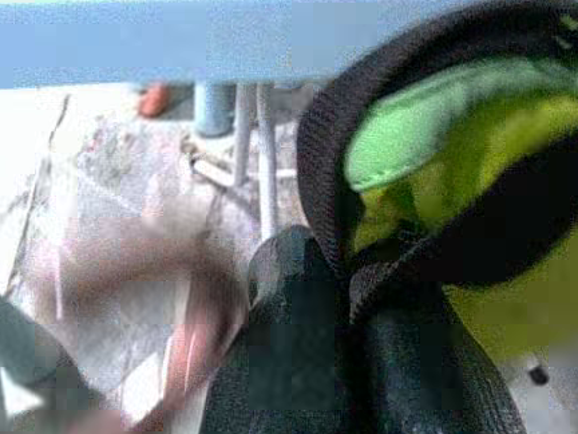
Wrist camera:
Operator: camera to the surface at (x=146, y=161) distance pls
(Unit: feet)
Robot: 4.1 feet.
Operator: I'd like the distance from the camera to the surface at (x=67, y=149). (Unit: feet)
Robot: 4.2 feet.
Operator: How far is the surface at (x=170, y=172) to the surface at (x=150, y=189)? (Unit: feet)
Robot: 0.2 feet.
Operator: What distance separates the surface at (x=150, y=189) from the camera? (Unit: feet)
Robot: 3.9 feet.
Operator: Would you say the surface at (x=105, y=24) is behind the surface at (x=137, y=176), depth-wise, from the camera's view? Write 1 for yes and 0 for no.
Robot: 0
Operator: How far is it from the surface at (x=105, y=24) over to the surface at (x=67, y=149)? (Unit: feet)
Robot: 3.8 feet.
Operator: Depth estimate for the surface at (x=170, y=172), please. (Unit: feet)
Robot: 4.0 feet.
